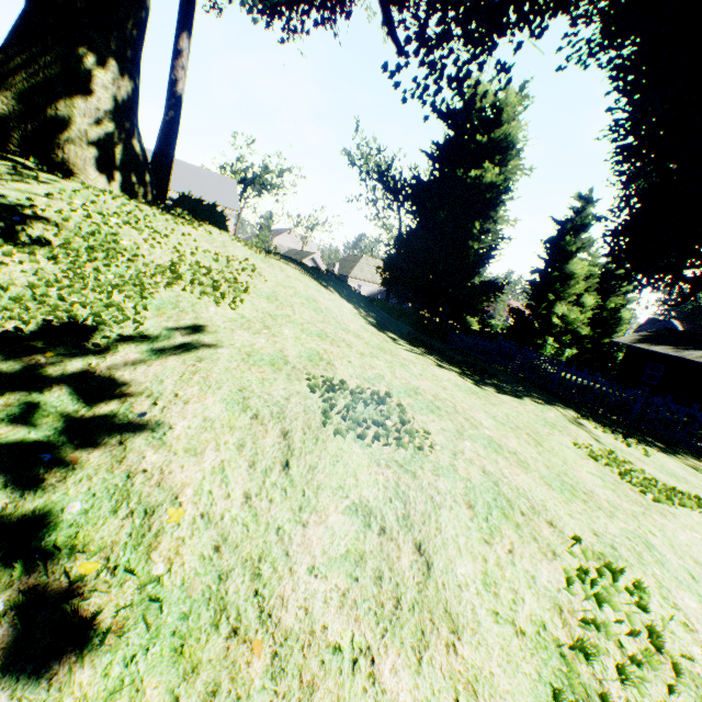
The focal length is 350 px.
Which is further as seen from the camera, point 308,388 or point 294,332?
point 294,332

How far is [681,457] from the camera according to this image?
8562 millimetres

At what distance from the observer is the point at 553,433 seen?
5.82 m

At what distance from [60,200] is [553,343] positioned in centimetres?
3652

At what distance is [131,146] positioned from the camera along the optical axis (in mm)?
8797

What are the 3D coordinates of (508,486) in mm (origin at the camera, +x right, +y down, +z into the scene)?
(1581, 1361, 3525)

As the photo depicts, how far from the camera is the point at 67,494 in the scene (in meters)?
2.31

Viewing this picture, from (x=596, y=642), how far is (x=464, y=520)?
1.05 metres

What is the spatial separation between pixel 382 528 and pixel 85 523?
1904 millimetres

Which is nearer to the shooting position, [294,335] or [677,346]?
[294,335]

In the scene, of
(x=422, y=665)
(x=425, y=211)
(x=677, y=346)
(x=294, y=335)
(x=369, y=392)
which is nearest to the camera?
(x=422, y=665)

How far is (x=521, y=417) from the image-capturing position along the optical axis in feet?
20.2

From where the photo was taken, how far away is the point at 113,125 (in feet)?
27.0

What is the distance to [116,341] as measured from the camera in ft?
13.2

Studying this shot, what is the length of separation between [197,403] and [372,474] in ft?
5.45

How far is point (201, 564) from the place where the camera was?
221 cm

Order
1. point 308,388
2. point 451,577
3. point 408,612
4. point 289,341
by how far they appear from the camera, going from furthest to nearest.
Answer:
point 289,341
point 308,388
point 451,577
point 408,612

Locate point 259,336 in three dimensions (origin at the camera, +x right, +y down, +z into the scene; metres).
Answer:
(-1.33, -0.21, 5.09)

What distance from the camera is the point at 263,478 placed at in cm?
278

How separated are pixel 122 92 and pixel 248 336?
775 cm

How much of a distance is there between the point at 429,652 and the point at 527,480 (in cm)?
228

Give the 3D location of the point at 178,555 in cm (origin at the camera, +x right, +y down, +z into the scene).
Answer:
(-107, 127, 218)

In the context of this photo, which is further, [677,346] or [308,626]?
[677,346]
